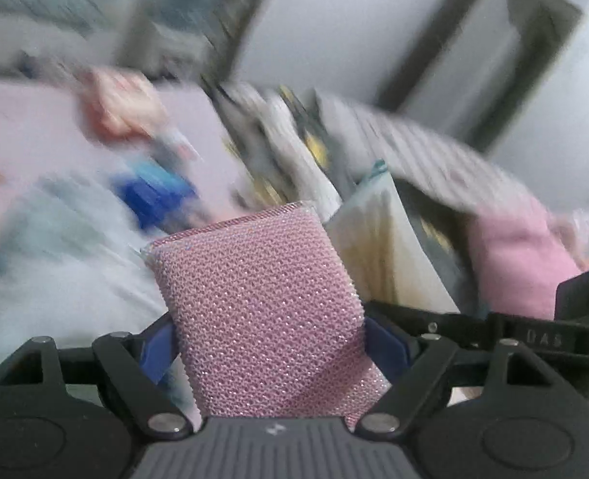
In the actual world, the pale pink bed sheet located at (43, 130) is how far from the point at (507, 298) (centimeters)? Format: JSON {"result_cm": 74.1}
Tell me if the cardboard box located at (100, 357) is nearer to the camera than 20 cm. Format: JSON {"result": null}
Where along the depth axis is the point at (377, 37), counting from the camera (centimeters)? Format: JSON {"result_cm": 206.8}
